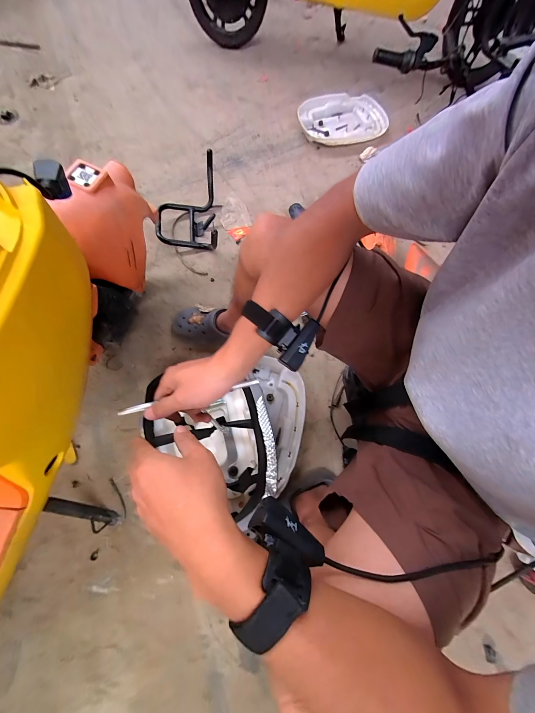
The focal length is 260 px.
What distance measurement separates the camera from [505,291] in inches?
7.93

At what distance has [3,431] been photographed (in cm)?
33.0

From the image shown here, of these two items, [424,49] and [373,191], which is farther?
[424,49]

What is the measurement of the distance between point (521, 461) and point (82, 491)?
2.771 feet

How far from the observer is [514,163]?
0.562 feet

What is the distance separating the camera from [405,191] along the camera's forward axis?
0.232 meters

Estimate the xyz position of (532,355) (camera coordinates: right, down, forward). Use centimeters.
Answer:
(22.6, -0.1, 22.2)

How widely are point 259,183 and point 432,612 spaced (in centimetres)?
124.6

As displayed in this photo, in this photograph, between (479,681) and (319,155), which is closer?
(479,681)

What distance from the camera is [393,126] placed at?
120.6cm

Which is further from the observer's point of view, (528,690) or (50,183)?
(50,183)

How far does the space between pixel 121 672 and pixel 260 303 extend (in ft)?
2.673

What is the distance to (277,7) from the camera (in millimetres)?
1475

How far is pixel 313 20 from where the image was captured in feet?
5.100

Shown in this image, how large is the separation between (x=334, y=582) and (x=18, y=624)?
77.8cm

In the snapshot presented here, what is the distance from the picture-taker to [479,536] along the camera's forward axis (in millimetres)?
288

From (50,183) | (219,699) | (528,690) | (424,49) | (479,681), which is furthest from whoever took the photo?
(424,49)

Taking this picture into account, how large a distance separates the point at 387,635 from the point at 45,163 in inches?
23.11

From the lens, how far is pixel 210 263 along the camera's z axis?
88.8 centimetres

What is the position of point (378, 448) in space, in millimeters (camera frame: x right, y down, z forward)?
(183, 151, 428)

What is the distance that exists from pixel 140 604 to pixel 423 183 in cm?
89.1

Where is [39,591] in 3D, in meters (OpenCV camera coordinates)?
(-0.518, 0.533, 0.592)

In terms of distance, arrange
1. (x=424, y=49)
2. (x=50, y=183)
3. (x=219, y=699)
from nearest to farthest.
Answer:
(x=50, y=183) → (x=219, y=699) → (x=424, y=49)
